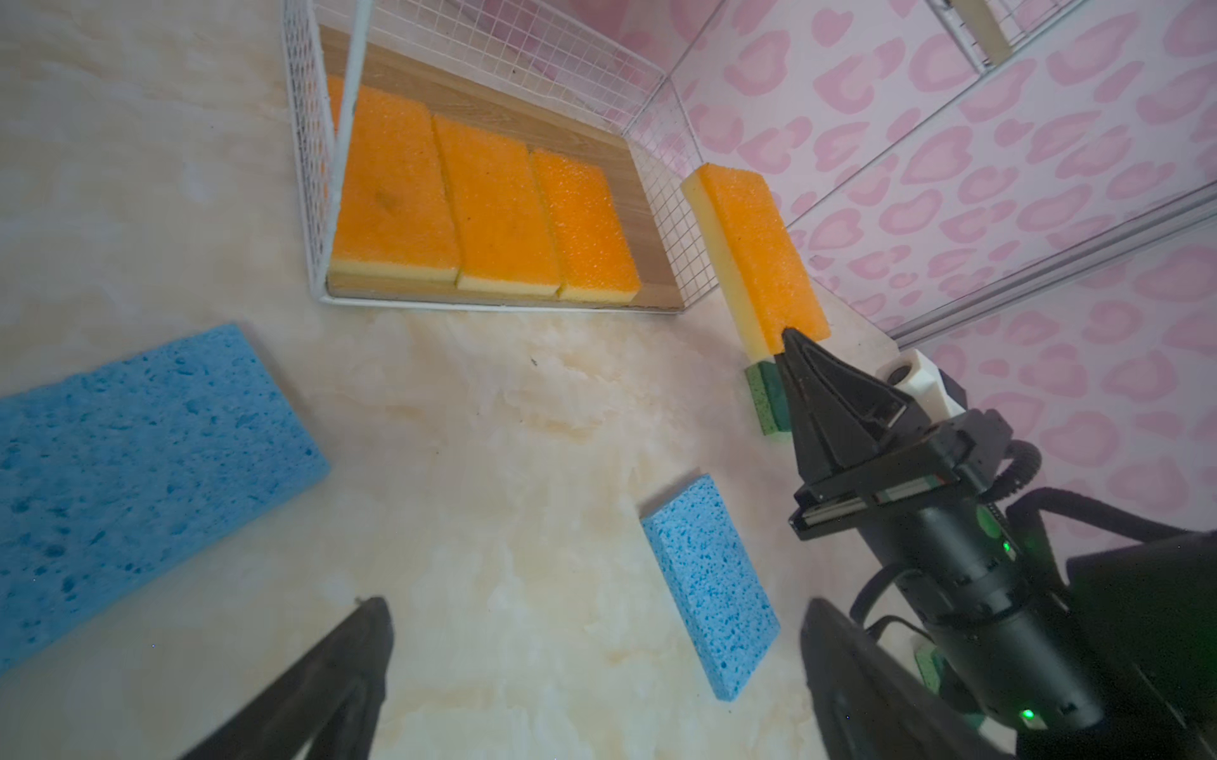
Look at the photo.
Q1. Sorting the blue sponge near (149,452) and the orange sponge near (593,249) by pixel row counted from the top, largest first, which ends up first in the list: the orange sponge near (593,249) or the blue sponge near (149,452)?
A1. the blue sponge

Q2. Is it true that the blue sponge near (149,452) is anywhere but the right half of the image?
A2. yes

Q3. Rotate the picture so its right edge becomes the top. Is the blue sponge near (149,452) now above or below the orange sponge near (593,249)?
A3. below

